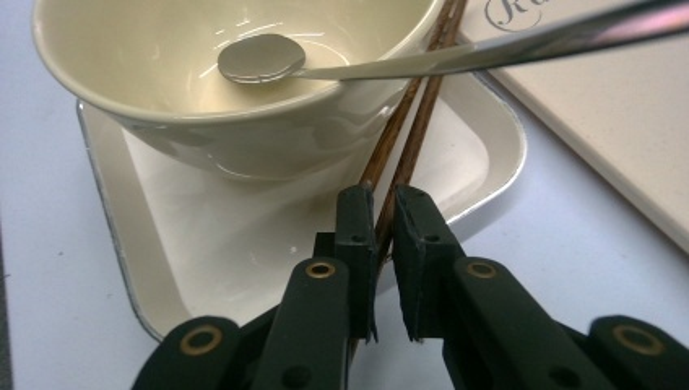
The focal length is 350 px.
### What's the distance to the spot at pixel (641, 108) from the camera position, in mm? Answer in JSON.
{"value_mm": 153}

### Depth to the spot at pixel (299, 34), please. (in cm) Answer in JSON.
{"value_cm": 16.5}

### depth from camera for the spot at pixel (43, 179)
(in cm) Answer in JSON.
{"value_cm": 15.7}

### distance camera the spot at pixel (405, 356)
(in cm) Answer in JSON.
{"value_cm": 11.4}

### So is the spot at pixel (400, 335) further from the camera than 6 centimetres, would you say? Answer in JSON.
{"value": true}

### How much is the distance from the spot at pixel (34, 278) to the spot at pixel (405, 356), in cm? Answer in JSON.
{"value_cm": 14.2}

